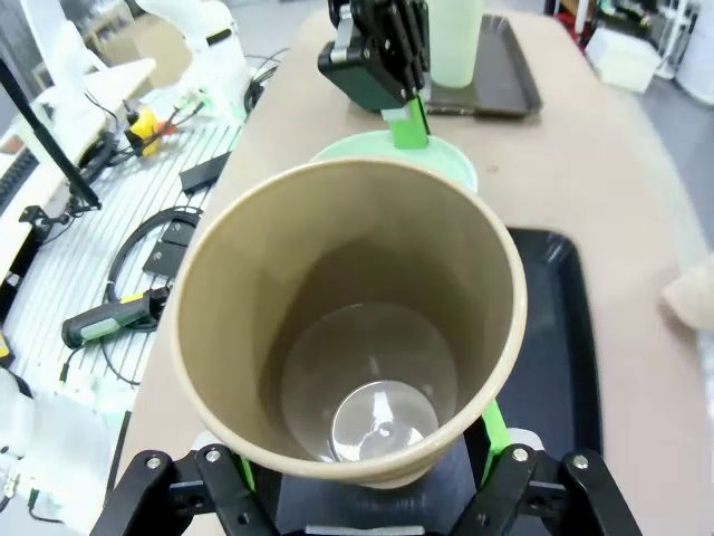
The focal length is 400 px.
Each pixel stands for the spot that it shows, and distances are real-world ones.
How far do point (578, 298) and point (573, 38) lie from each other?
2870mm

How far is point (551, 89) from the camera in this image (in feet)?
1.856

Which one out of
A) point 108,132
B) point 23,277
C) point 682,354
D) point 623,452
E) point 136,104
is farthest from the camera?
point 136,104

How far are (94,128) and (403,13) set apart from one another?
0.953m

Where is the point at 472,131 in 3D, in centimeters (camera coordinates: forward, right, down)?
(51.5, 15.6, -20.1)

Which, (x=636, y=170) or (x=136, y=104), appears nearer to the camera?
(x=636, y=170)

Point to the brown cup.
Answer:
(347,324)

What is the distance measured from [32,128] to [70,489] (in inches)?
21.17

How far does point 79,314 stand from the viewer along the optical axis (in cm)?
53.6

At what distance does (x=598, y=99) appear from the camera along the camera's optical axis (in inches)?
21.53

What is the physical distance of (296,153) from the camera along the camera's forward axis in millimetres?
523

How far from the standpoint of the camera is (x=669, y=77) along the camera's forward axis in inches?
82.69

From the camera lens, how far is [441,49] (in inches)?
20.30

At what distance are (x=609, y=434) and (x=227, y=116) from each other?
890mm

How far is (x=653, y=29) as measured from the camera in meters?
2.043

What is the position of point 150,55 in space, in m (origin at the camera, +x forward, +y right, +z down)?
(2.178, -1.410, -1.502)

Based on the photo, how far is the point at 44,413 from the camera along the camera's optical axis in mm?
359

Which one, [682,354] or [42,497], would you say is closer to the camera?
[682,354]
